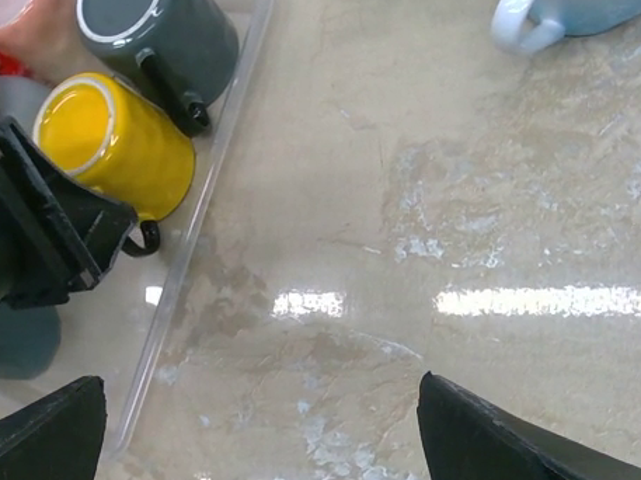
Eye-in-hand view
to avoid bumping into the pink mug seen at (x=31, y=10), should the gripper go left or right?

right

Is the direct distance between the dark grey mug seen at (x=157, y=34) and the gripper's fingertips at most 66 cm? Write 1 for yes and 0 for no.

1

